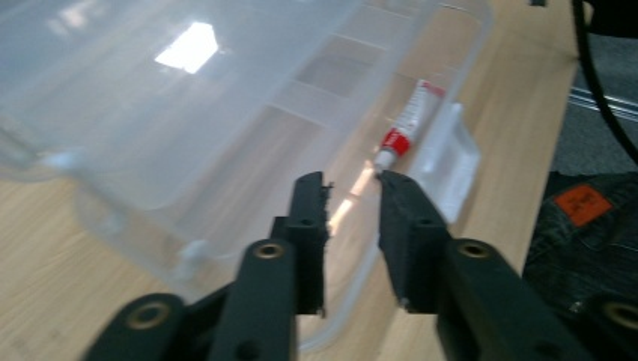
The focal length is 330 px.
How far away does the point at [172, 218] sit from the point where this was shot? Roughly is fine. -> 30 cm
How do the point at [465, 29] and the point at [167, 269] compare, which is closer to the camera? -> the point at [167, 269]
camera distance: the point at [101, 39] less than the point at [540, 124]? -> no
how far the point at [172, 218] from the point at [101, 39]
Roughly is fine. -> 28 cm
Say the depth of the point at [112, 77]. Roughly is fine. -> 38 cm
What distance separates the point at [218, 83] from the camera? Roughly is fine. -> 38 cm
